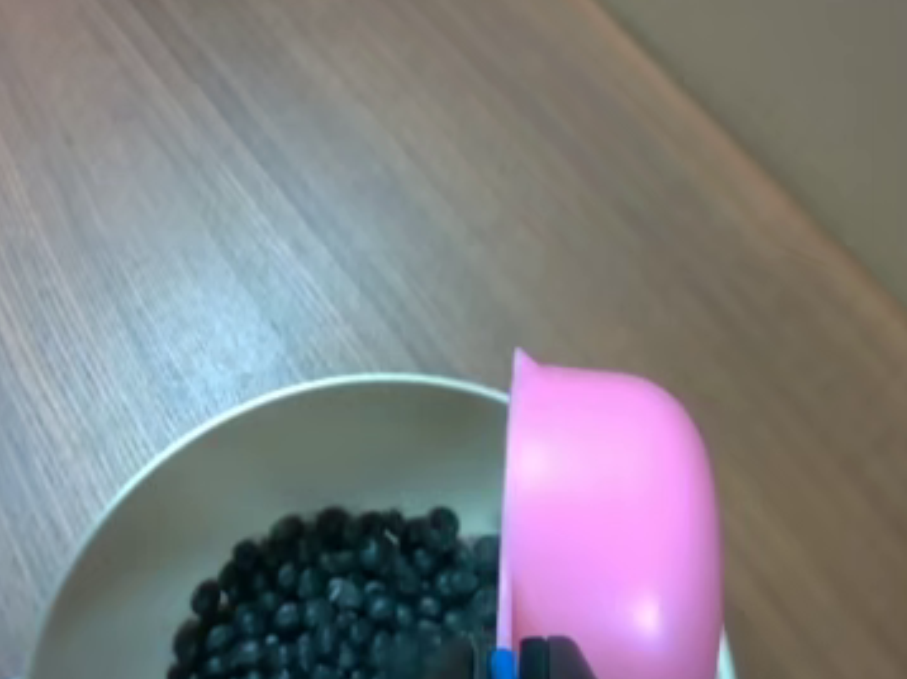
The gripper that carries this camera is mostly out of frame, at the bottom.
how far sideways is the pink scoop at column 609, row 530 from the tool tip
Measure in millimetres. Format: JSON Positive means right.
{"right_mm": 14}

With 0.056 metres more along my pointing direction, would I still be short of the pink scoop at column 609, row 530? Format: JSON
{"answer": false}

